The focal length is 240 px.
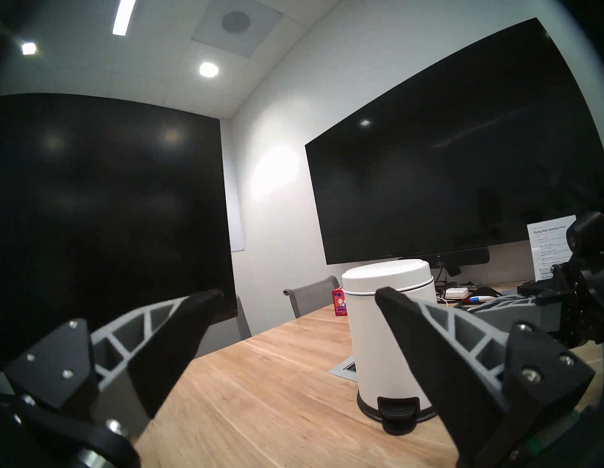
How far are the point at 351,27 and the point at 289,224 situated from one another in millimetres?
1716

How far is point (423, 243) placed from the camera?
4.000 ft

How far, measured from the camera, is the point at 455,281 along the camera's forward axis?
121.4 cm

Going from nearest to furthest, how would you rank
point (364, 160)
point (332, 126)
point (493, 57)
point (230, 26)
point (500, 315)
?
point (500, 315) < point (493, 57) < point (364, 160) < point (332, 126) < point (230, 26)

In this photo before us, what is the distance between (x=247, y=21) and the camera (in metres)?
1.725

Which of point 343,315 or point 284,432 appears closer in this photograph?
point 284,432

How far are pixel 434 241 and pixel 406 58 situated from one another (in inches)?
44.40

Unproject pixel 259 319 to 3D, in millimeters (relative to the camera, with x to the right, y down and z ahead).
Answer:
(-513, 1056, 2858)

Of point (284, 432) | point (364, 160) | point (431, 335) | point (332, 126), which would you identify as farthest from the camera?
point (332, 126)

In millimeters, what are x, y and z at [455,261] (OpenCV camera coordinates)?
(745, 134, 1088)

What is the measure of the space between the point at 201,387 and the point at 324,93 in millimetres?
2042

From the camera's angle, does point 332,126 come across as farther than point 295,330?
Yes

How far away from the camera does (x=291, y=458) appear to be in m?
0.318

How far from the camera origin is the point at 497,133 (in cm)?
90.6

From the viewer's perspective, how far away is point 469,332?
0.070 metres

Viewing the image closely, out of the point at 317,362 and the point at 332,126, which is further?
the point at 332,126

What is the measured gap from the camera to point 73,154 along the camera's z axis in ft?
0.801

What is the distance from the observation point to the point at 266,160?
251.3 centimetres

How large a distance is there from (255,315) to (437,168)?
2.571 metres

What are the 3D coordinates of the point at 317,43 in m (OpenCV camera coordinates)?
(0.134, -1.648, 1.841)

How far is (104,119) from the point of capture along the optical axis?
0.887 feet

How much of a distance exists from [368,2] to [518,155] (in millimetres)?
1547

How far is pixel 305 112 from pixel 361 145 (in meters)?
0.835
